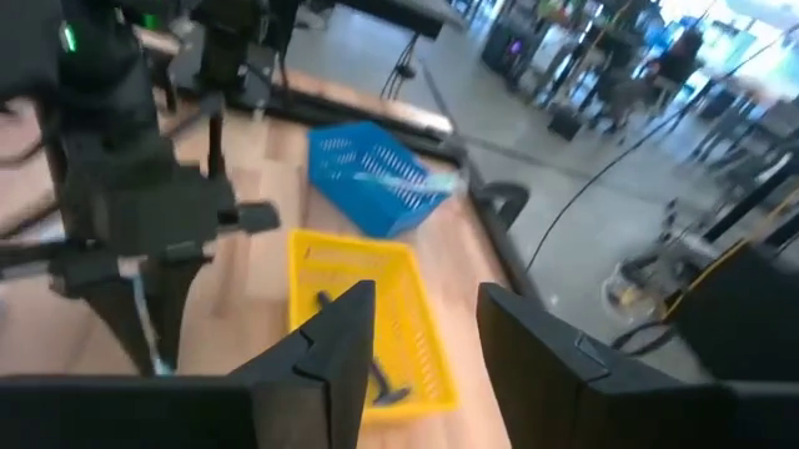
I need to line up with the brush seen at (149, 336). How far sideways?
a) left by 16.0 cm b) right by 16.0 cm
a)
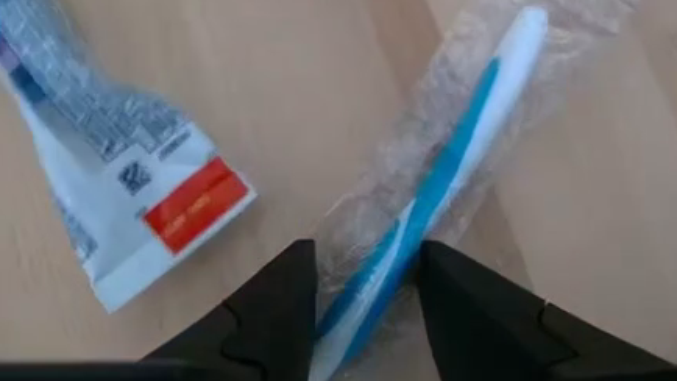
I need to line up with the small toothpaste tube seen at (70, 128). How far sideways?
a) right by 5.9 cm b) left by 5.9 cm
b)
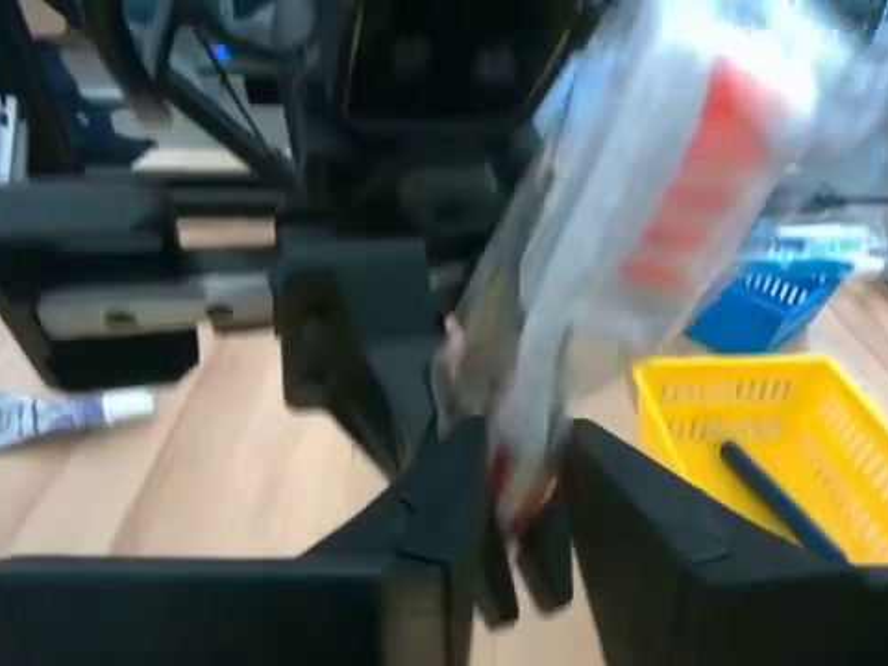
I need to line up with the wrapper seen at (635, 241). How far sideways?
Right by 1.1 cm
